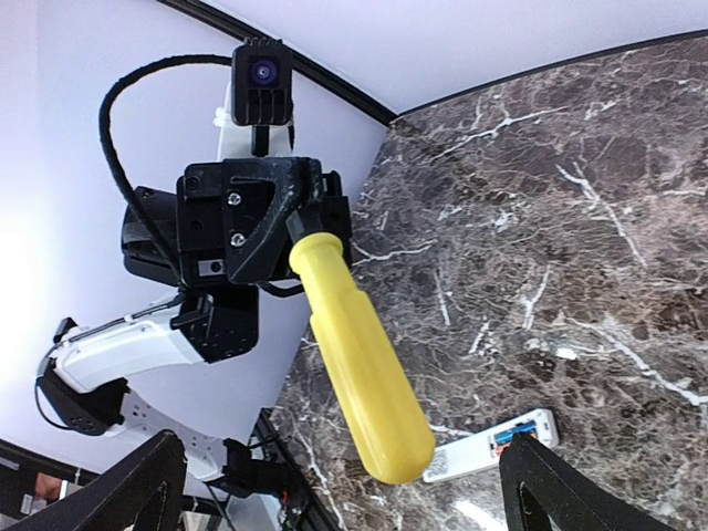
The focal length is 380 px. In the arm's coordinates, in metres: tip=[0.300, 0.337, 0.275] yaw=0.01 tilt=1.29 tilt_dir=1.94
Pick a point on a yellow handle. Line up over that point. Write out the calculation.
Yellow handle: pixel (389, 428)
Where the gripper would land: (609, 461)
Gap right in the image ≈ 0.018 m (measured in the arm's xy plane; from this camera angle, the point appears left of the landing spot)
Gap up in the image ≈ 0.005 m
Image right, in the arm's axes = (cos(yaw), sin(yaw)) = (cos(0.01), sin(0.01)) = (1.000, 0.010)
Image up, in the arm's axes = (-sin(yaw), cos(yaw)) = (-0.010, 1.000)
Move = gap right × image right + gap up × image up = 0.018 × (1.000, 0.010) + 0.005 × (-0.010, 1.000) = (0.018, 0.005) m
Goal = tip + move = (0.300, 0.337) + (0.018, 0.005) = (0.318, 0.342) m
Length of the move = √(0.018² + 0.005²) = 0.019 m
Lined up already (within 0.02 m)? 0.019 < 0.02, so yes
